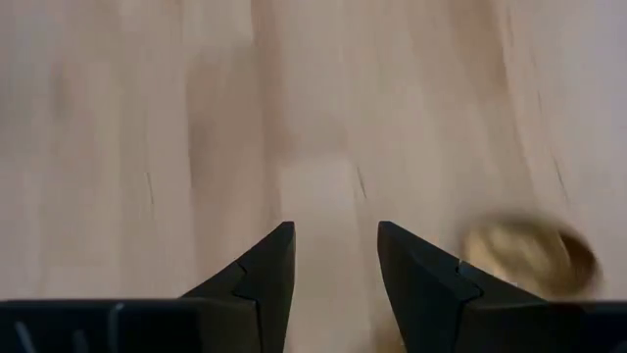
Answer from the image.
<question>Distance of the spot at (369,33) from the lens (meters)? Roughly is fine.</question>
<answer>0.19 meters.</answer>
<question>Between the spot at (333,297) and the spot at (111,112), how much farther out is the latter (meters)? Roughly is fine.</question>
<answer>0.04 meters.</answer>
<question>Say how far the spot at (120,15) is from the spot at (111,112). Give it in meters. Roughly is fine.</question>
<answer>0.07 meters.</answer>
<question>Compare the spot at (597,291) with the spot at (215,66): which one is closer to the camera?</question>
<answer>The spot at (597,291).</answer>
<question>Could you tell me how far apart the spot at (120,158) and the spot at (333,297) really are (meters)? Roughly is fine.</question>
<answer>0.15 meters.</answer>
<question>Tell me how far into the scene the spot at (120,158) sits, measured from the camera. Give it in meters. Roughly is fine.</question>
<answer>0.19 meters.</answer>
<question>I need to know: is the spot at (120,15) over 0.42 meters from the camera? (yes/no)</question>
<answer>No.</answer>
